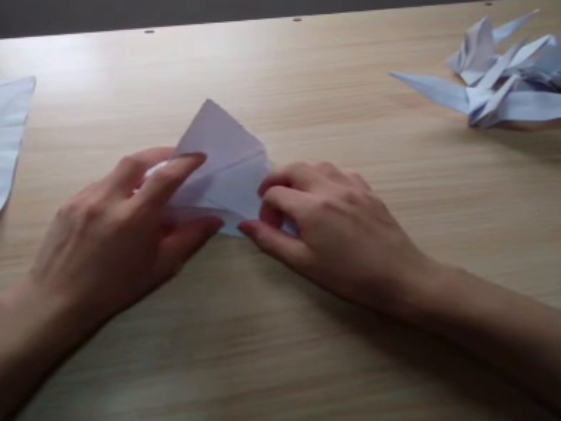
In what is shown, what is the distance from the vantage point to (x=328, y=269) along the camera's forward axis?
11.59 inches

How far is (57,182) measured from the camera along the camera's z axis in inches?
14.14

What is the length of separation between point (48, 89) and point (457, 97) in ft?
1.27

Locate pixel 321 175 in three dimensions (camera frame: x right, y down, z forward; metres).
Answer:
(0.027, -0.032, 0.312)

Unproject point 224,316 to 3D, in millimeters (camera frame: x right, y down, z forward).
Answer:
(-36, 82, 311)

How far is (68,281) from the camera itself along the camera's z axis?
0.26m

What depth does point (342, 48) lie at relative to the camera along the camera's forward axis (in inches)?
18.39

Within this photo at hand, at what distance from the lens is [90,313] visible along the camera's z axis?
0.890 feet

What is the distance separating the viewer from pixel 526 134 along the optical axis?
1.344 ft

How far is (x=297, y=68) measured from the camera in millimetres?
442

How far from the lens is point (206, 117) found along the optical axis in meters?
0.29

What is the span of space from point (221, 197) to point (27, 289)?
0.15m

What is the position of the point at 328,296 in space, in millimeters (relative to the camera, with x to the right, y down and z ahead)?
(29, 67, 319)

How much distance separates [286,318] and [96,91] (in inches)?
12.27

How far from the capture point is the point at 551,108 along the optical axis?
39.1 cm

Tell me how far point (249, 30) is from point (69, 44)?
0.20 meters
